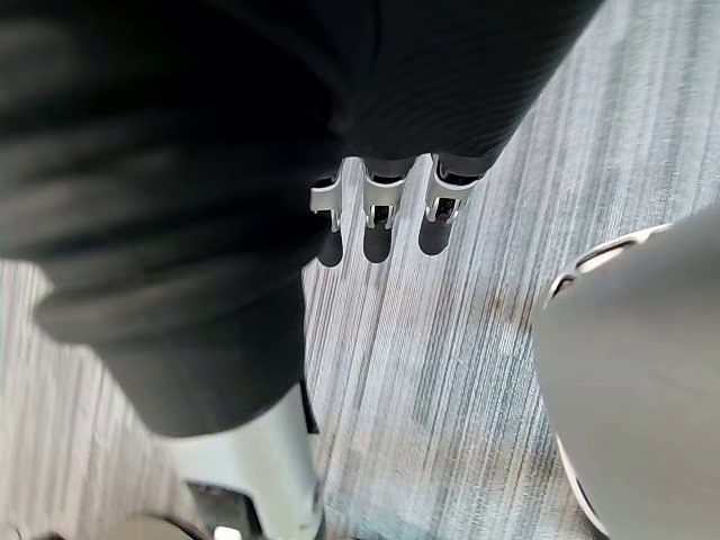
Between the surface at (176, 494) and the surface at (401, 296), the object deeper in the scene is the surface at (176, 494).
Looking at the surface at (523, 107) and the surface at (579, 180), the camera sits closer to the surface at (523, 107).
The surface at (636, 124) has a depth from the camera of 471 millimeters.
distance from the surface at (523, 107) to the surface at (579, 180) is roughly 531 millimeters
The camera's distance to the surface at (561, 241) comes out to 510 millimeters.
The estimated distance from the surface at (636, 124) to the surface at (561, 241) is 185 millimeters.
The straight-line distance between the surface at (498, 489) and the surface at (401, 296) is 350 millimeters.
